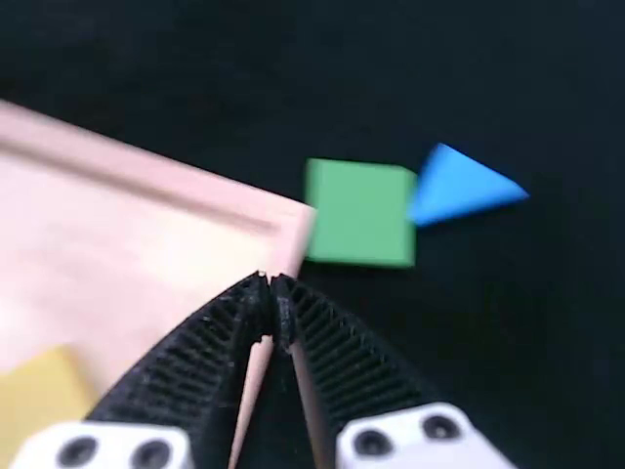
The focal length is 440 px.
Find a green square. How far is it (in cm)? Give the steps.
Position in the image: (363, 227)
Edges: (357, 263), (363, 163)
Size in the image = sqrt((363 - 357)**2 + (263 - 163)**2) = 100 px
Actual size ~ 3.6 cm
Distance = focal length * actual size / size in the image = 440 * 3.6 / 100 = 15.8 cm
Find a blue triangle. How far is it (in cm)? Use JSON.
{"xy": [456, 186], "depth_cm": 16.5}
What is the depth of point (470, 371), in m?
0.159
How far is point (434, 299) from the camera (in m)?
0.163
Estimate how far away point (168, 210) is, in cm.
15.4
